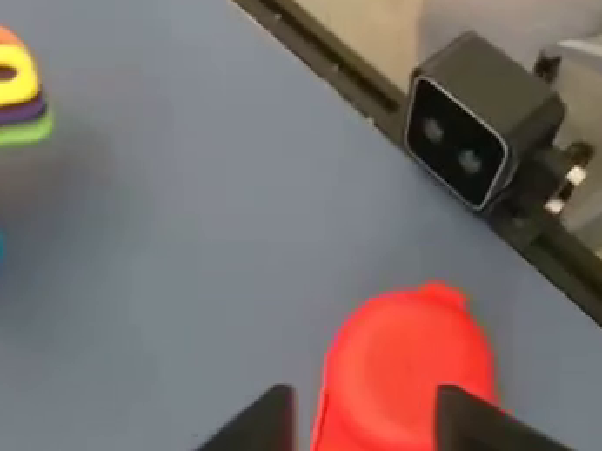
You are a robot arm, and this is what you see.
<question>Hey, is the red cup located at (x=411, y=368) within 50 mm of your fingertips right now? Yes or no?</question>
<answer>no</answer>
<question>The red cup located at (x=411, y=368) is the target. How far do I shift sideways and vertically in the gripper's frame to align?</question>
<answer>right: 22 mm / down: 28 mm</answer>
